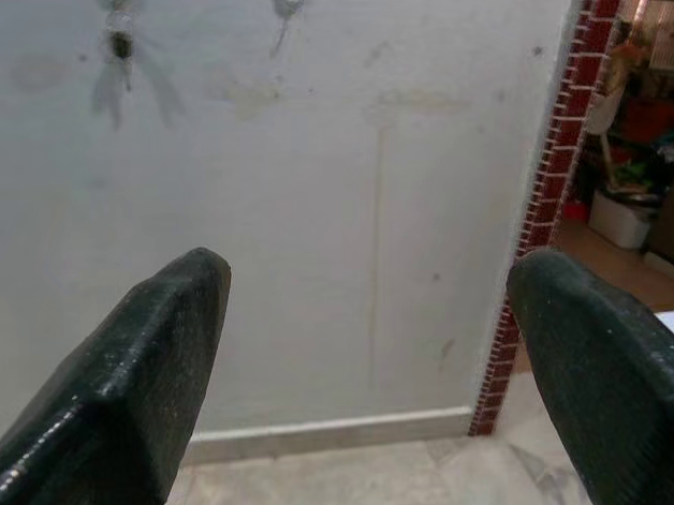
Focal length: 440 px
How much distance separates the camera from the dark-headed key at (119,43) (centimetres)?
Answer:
59.5 centimetres.
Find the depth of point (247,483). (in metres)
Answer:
0.952 metres.
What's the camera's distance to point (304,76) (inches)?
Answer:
26.0 inches.
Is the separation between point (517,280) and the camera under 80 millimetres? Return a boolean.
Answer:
False
